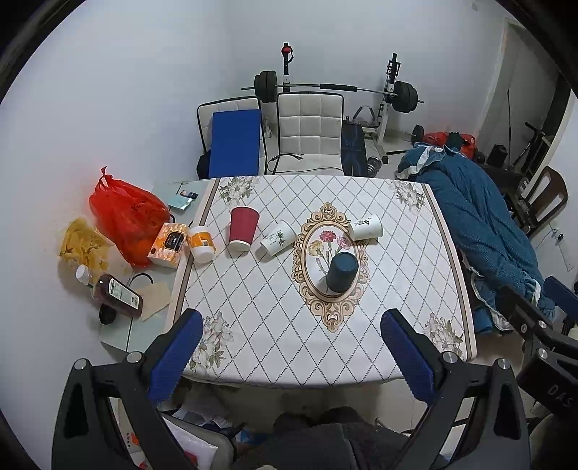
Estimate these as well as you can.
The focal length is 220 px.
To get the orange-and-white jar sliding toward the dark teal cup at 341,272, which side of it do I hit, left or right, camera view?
left
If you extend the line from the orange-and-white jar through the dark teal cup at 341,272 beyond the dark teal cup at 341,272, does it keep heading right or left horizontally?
right
